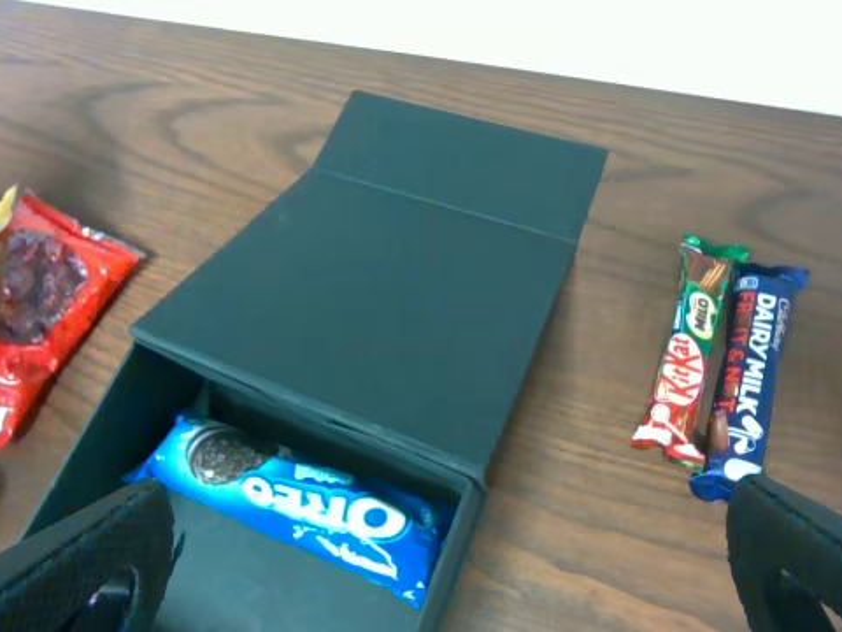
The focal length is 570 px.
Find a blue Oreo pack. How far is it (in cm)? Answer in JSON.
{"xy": [348, 518], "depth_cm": 29.2}
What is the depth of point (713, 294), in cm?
33.0
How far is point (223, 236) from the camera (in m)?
0.411
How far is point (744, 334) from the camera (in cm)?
32.0
